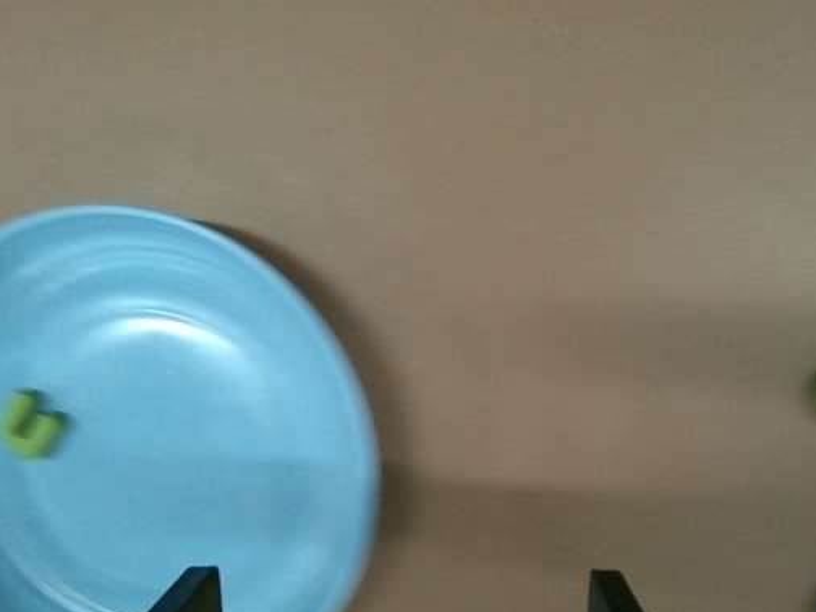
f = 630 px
The estimated width of the small green letter is 27 millimetres.
In the real scene, the small green letter located at column 33, row 426 and the blue plate located at column 243, row 394 are separated by 92 millimetres, point to point.
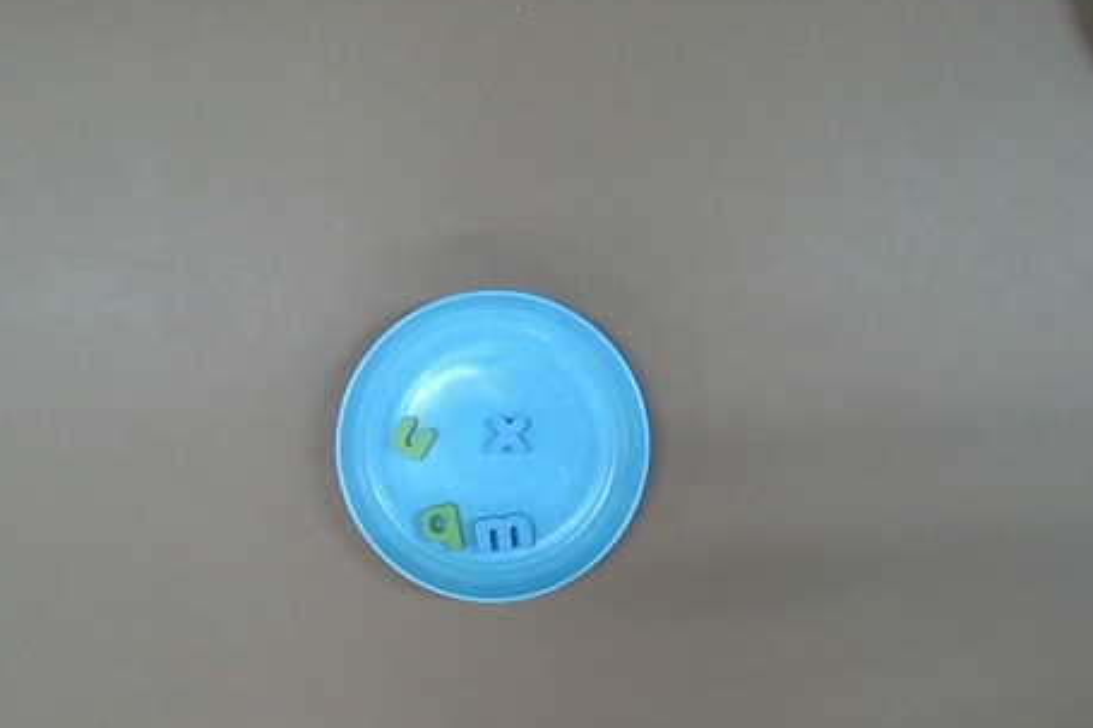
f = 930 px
The estimated width of the blue plate is 201 millimetres.
